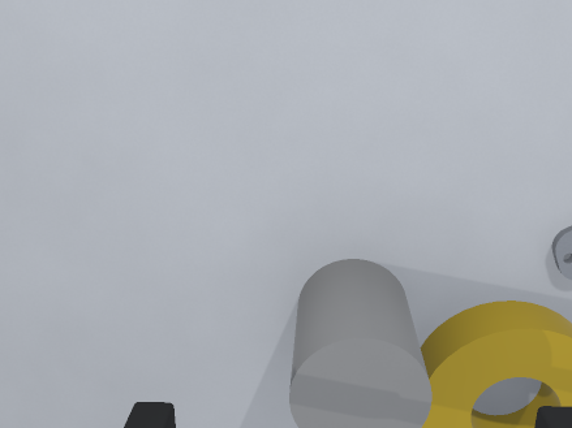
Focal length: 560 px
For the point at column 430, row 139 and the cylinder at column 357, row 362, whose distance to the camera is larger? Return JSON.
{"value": "point at column 430, row 139"}
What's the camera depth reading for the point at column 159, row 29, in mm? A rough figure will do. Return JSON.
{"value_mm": 178}
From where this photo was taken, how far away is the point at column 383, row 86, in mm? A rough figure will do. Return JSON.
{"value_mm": 180}
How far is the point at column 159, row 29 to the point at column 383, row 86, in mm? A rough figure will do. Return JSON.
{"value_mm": 73}
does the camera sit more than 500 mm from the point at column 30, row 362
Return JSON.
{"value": false}
